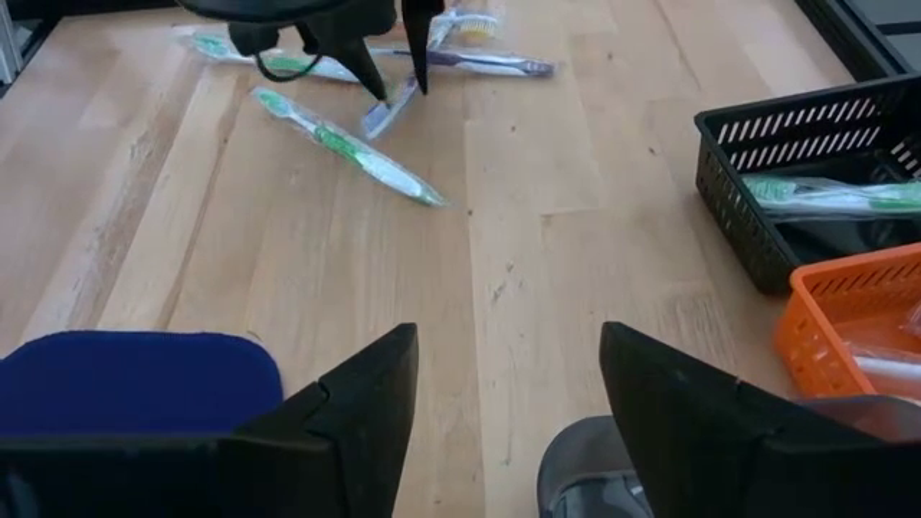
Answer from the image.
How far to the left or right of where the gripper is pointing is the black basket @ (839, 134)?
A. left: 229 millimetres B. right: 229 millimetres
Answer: B. right: 229 millimetres
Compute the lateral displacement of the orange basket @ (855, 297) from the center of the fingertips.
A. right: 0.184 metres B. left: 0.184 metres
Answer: A. right: 0.184 metres
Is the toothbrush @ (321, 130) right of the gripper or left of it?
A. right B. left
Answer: B. left
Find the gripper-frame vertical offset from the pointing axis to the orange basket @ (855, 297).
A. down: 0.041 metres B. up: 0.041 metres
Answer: A. down: 0.041 metres
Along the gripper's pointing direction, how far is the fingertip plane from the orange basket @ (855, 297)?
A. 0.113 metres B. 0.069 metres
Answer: A. 0.113 metres
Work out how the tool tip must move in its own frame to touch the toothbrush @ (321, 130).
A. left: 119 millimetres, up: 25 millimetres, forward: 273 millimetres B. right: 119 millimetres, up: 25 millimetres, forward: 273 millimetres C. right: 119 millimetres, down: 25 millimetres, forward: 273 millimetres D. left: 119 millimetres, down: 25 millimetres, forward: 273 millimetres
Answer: A. left: 119 millimetres, up: 25 millimetres, forward: 273 millimetres
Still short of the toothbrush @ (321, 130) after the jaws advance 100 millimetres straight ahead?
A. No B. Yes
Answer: B. Yes
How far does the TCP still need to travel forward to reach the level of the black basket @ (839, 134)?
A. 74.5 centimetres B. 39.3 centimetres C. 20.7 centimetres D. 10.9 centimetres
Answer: C. 20.7 centimetres
